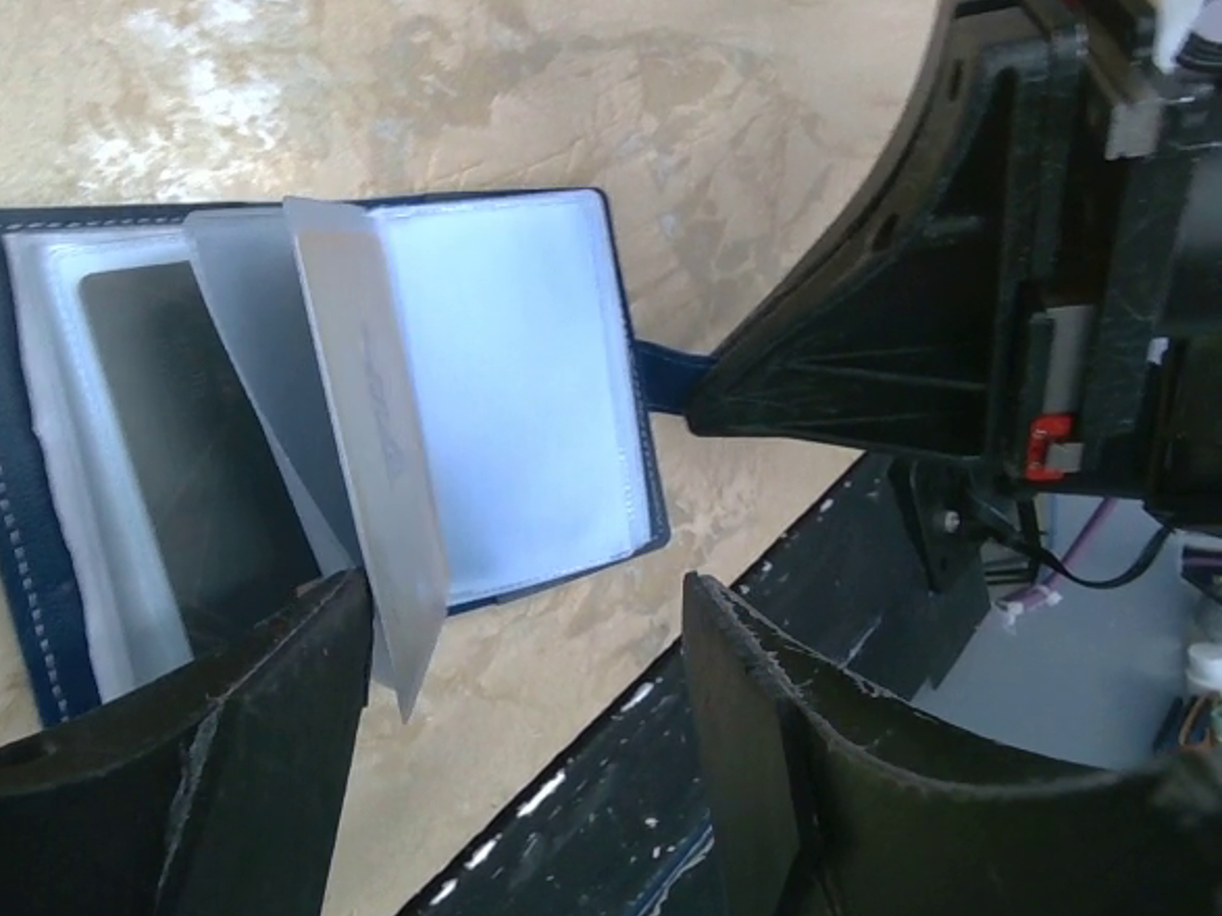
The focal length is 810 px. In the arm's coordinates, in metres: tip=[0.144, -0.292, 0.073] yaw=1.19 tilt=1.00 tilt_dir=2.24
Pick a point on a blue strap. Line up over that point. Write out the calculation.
Blue strap: pixel (669, 371)
Going straight down, the gripper lands at: (430, 566)
Offset right in the picture ≈ 0.082 m
Offset up in the picture ≈ 0.047 m
Picture right, in the arm's axes = (cos(yaw), sin(yaw)) = (cos(1.19), sin(1.19)) = (0.372, 0.928)
Picture up, in the arm's axes = (-sin(yaw), cos(yaw)) = (-0.928, 0.372)
Move = offset right × picture right + offset up × picture up = 0.082 × (0.372, 0.928) + 0.047 × (-0.928, 0.372) = (-0.013, 0.094) m
Goal = tip + move = (0.144, -0.292) + (-0.013, 0.094) = (0.131, -0.198) m
Length of the move = √((-0.013)² + 0.094²) = 0.095 m
Lined up before the move (within 0.02 m)? 0.095 ≥ 0.02, so no
